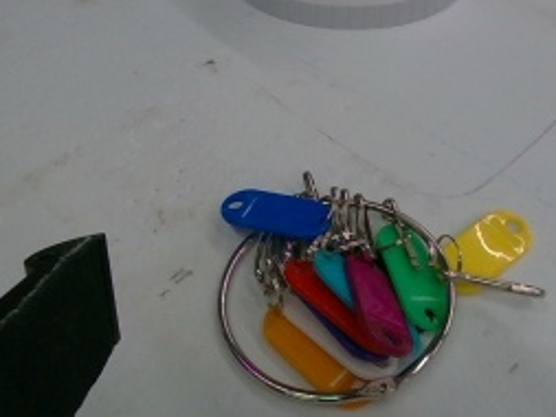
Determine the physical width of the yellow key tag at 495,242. roughly 0.023 metres
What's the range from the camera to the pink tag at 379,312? roughly 0.156 metres
